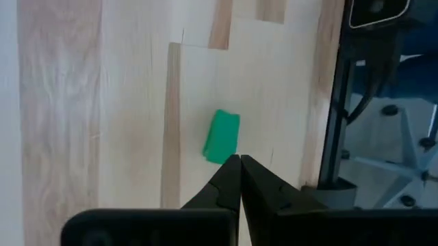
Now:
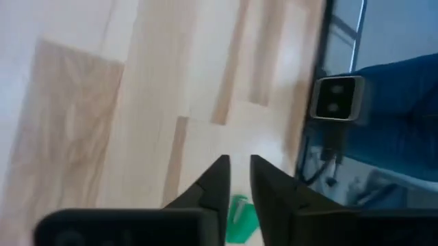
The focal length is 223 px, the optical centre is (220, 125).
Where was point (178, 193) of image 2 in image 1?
[182, 125]
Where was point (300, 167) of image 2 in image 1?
[341, 98]
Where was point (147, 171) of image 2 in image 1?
[145, 102]
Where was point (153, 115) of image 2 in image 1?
[141, 42]
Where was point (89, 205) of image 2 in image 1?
[95, 134]
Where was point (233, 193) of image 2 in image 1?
[248, 128]
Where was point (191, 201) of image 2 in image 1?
on the gripper
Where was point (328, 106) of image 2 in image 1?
[371, 8]
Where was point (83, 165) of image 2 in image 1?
[82, 96]
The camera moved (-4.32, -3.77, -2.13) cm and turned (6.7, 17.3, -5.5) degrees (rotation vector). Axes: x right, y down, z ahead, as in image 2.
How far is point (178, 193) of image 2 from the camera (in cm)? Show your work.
Match in image 1: (182, 125)
Lens distortion: small
Corrected for the turn = (182, 125) rotated by (-6.7, -17.3, 5.5) degrees = (105, 145)
Disparity in x = 105 − 178 = -73 px
Pixels from centre = 105 − 220 = -115 px
Depth = (focal length × move right − pixels from centre × move ahead) / disparity = (223 × (-4.32) − (-115) × (-2.13)) / (-73) = (-963.36 − 244.95) / (-73) = -1208.31 / (-73) = 16.6 cm
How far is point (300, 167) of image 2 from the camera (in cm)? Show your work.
Match in image 1: (341, 98)
Lens distortion: small
Corrected for the turn = (341, 98) rotated by (-6.7, -17.3, 5.5) degrees = (264, 133)
Disparity in x = 264 − 300 = -36 px
Pixels from centre = 264 − 220 = 44 px
Depth = (focal length × move right − pixels from centre × move ahead) / disparity = (223 × (-4.32) − 44 × (-2.13)) / (-36) = (-963.36 − (-93.72)) / (-36) = -869.64 / (-36) = 24.2 cm
